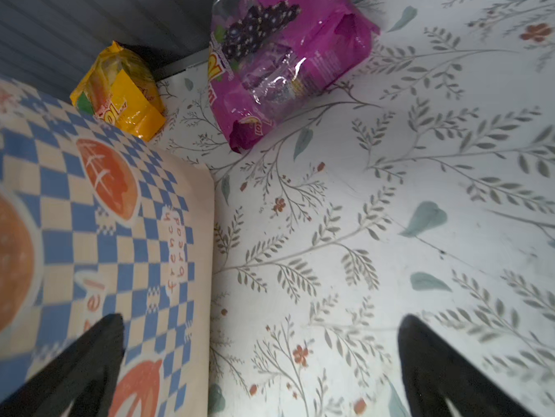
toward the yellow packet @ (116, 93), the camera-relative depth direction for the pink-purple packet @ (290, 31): farther
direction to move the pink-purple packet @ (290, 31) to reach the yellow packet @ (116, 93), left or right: left
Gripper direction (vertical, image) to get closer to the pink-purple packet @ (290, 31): up.
